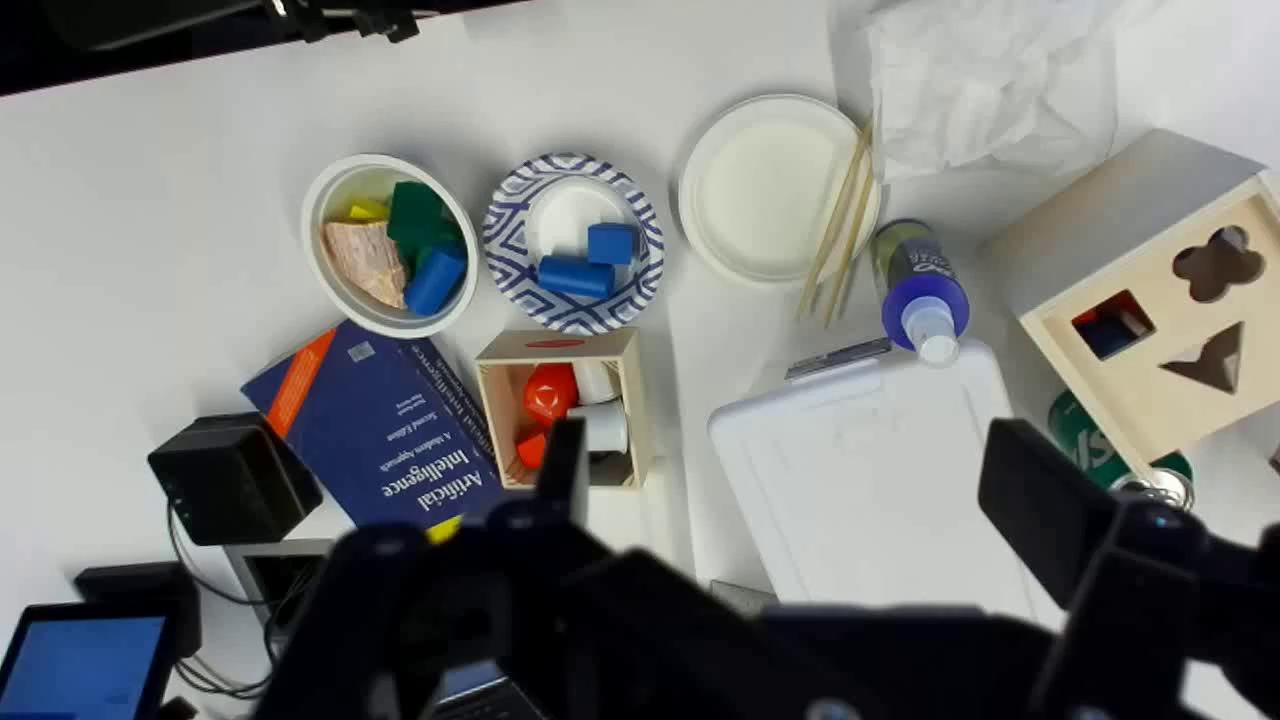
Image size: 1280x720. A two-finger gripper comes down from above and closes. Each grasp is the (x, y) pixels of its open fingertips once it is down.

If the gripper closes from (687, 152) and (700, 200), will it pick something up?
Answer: No

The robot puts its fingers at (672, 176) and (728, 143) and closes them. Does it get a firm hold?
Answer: No

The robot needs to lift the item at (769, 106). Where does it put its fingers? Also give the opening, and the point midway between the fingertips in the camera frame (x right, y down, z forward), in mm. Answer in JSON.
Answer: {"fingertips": [[670, 171], [718, 181]], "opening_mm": 39, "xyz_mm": [37, -147, 579]}

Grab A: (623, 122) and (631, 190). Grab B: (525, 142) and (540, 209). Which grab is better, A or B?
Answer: B

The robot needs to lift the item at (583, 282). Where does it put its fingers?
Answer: [[577, 240], [683, 242]]

